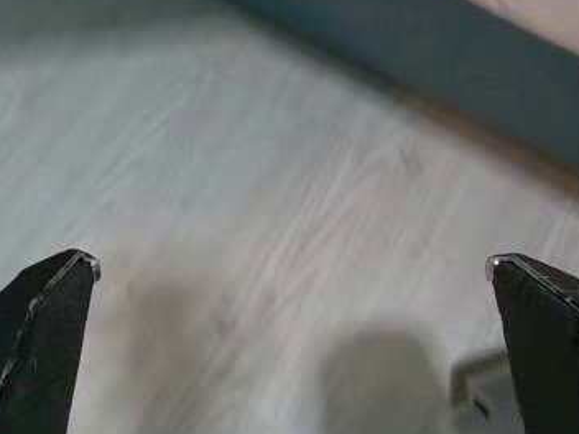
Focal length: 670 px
<question>Can you measure the spot at pixel <4, 81> to the wooden floor located at <53, 124>? Measure in mm. Roughly is fine.</question>
<answer>82</answer>
<question>Find which of the spot at pixel <64, 390> and the wooden floor located at <53, 124> lies farther from the camera.</question>
<answer>wooden floor located at <53, 124></answer>
<question>Give me the direct distance from the spot at pixel <170, 277> to the spot at pixel <94, 60>. Measure in mm. Roughly is fine.</question>
<answer>251</answer>
<question>Can you tell how far the spot at pixel <94, 60> is from the camera? Measure in mm. Roughly is fine.</question>
<answer>679</answer>
<question>Are the camera and the spot at pixel <170, 277> separated by more than 280 mm? Yes or no?</question>
<answer>Yes.</answer>
<question>Estimate depth: the spot at pixel <227, 314>. Measure in mm. Roughly is fine.</question>
<answer>580</answer>
<question>What distance is there between the spot at pixel <208, 122> and the spot at pixel <227, 314>? Measure in mm. Roughly is fine.</question>
<answer>189</answer>
<question>What's the camera's distance to the spot at pixel <4, 81>? Measure in mm. Roughly is fine.</question>
<answer>674</answer>
